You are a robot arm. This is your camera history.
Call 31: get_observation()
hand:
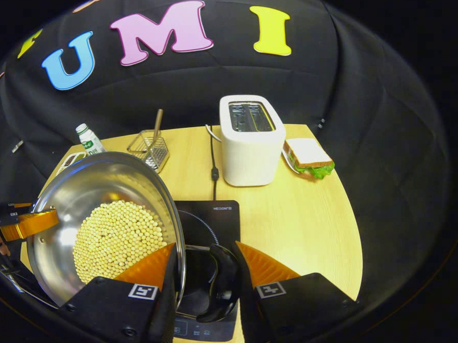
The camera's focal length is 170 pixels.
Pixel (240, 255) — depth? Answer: roughly 10.7 centimetres
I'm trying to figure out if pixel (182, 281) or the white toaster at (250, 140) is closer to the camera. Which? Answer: pixel (182, 281)
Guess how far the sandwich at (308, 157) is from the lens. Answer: roughly 39.6 centimetres
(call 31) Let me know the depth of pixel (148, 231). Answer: roughly 17.2 centimetres
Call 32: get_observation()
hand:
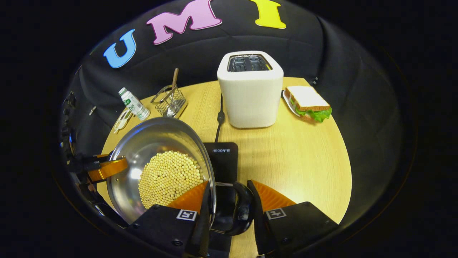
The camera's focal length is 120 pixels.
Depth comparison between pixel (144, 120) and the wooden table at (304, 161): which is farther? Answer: pixel (144, 120)
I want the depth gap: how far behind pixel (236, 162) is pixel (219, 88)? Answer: roughly 24.8 centimetres
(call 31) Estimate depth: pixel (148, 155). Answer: roughly 40.6 centimetres
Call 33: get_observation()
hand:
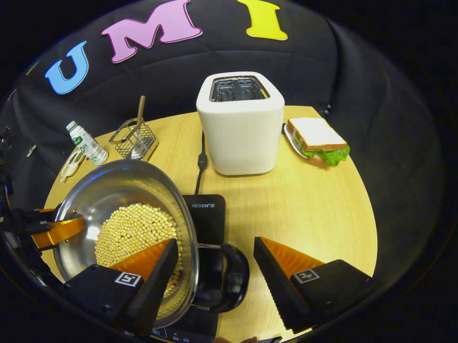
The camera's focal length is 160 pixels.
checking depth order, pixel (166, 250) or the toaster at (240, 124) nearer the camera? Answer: pixel (166, 250)
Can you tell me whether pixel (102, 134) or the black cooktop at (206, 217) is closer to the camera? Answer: the black cooktop at (206, 217)
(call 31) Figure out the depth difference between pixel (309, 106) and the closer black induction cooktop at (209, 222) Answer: roughly 45.3 centimetres
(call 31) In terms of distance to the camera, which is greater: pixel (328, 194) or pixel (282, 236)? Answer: pixel (328, 194)
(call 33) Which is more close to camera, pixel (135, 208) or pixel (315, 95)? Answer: pixel (135, 208)
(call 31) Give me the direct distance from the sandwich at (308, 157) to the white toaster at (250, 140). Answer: roughly 20.0 centimetres
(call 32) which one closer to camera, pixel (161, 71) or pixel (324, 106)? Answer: pixel (324, 106)
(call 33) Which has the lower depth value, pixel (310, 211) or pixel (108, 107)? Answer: pixel (310, 211)
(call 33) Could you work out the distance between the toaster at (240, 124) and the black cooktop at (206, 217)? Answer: roughly 15.5 centimetres
